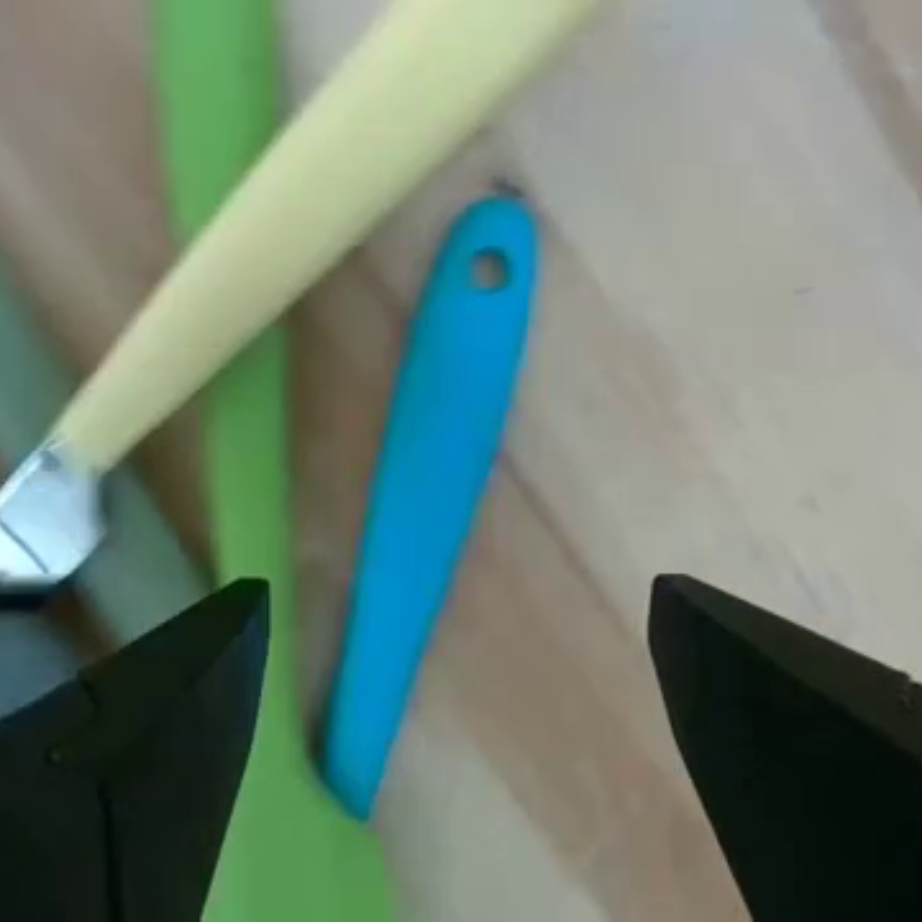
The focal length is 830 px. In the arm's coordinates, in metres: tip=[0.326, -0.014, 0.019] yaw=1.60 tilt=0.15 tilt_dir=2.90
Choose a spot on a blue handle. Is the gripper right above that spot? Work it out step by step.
Blue handle: at (423, 487)
Going straight down, the gripper lands at: (443, 541)
Gap right in the image ~ -0.004 m
Gap up in the image ~ 0.009 m
Image right, in the arm's axes = (cos(yaw), sin(yaw)) = (cos(1.60), sin(1.60)) = (-0.029, 1.000)
Image up, in the arm's axes = (-sin(yaw), cos(yaw)) = (-1.000, -0.029)
Move = gap right * image right + gap up * image up = -0.004 * (-0.029, 1.000) + 0.009 * (-1.000, -0.029) = (-0.009, -0.004) m
Target = tip + move = (0.326, -0.014) + (-0.009, -0.004) = (0.317, -0.018) m
Distance to move = sqrt((-0.009)**2 + (-0.004)**2) = 0.010 m
Lined up (within 0.02 m)? 0.010 < 0.02, so yes
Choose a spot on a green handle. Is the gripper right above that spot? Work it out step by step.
Green handle: at (236, 385)
Going straight down, the gripper lands at: (443, 541)
Gap right in the image ~ -0.032 m
Gap up in the image ~ 0.026 m
Image right, in the arm's axes = (cos(yaw), sin(yaw)) = (cos(1.60), sin(1.60)) = (-0.029, 1.000)
Image up, in the arm's axes = (-sin(yaw), cos(yaw)) = (-1.000, -0.029)
Move = gap right * image right + gap up * image up = -0.032 * (-0.029, 1.000) + 0.026 * (-1.000, -0.029) = (-0.025, -0.033) m
Target = tip + move = (0.326, -0.014) + (-0.025, -0.033) = (0.301, -0.047) m
Distance to move = sqrt((-0.025)**2 + (-0.033)**2) = 0.041 m
Lined up (within 0.02 m)? 0.041 >= 0.02, so no
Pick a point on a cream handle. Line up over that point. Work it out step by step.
Cream handle: at (308, 208)
Going straight down, the gripper lands at: (443, 541)
Gap right in the image ~ -0.020 m
Gap up in the image ~ 0.050 m
Image right, in the arm's axes = (cos(yaw), sin(yaw)) = (cos(1.60), sin(1.60)) = (-0.029, 1.000)
Image up, in the arm's axes = (-sin(yaw), cos(yaw)) = (-1.000, -0.029)
Move = gap right * image right + gap up * image up = -0.020 * (-0.029, 1.000) + 0.050 * (-1.000, -0.029) = (-0.049, -0.021) m
Target = tip + move = (0.326, -0.014) + (-0.049, -0.021) = (0.277, -0.035) m
Distance to move = sqrt((-0.049)**2 + (-0.021)**2) = 0.053 m
Lined up before moving (within 0.02 m)? 0.053 >= 0.02, so no
